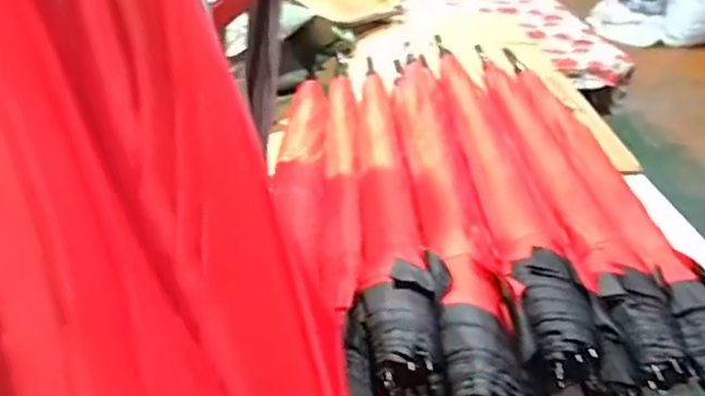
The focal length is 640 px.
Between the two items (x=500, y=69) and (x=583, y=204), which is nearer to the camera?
(x=583, y=204)

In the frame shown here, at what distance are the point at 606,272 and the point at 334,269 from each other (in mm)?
259

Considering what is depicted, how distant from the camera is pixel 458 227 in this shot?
22.84 inches

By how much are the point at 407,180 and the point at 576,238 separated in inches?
7.29

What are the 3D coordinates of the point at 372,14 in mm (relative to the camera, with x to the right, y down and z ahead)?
(36, -327, 1153)

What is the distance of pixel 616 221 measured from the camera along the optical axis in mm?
672

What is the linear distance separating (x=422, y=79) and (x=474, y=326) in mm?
420

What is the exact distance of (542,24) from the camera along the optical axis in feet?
4.07

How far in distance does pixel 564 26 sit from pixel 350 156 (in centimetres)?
68.3

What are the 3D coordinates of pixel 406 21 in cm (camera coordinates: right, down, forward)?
(9.8, -32.0, 116.8)

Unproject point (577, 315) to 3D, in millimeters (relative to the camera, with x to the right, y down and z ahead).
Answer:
(181, 94, 506)

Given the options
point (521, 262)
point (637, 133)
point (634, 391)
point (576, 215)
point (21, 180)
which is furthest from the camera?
point (637, 133)

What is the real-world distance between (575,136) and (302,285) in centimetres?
69.3

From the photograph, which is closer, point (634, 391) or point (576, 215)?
point (634, 391)

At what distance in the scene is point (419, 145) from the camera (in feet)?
2.32

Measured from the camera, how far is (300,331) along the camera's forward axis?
7.68 inches

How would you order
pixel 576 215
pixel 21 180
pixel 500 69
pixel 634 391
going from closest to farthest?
pixel 21 180 → pixel 634 391 → pixel 576 215 → pixel 500 69

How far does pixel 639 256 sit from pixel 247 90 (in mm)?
427

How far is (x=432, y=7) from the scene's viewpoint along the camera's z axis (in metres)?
1.23

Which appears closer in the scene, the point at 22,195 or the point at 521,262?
the point at 22,195

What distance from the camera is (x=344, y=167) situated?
2.407 ft

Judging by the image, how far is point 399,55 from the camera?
999 mm

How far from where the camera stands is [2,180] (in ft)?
0.45
